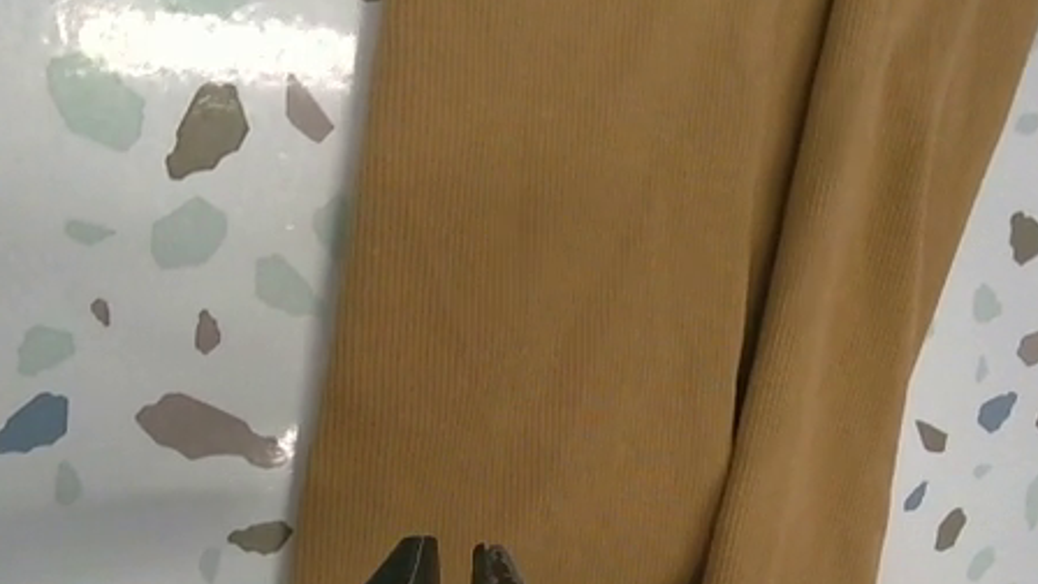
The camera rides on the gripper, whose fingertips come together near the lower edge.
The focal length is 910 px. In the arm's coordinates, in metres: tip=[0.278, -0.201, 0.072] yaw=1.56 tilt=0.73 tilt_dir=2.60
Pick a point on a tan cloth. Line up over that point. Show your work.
Tan cloth: at (691, 89)
Where the gripper would land: (355, 466)
Offset right in the image ~ 0.083 m
Offset up in the image ~ 0.083 m
Image right, in the arm's axes = (cos(yaw), sin(yaw)) = (cos(1.56), sin(1.56)) = (0.011, 1.000)
Image up, in the arm's axes = (-sin(yaw), cos(yaw)) = (-1.000, 0.011)
Move = offset right * image right + offset up * image up = 0.083 * (0.011, 1.000) + 0.083 * (-1.000, 0.011) = (-0.082, 0.084) m
Target = tip + move = (0.278, -0.201) + (-0.082, 0.084) = (0.196, -0.117) m
Length of the move = sqrt((-0.082)**2 + 0.084**2) = 0.117 m
Lined up already (within 0.02 m)? 0.117 >= 0.02, so no
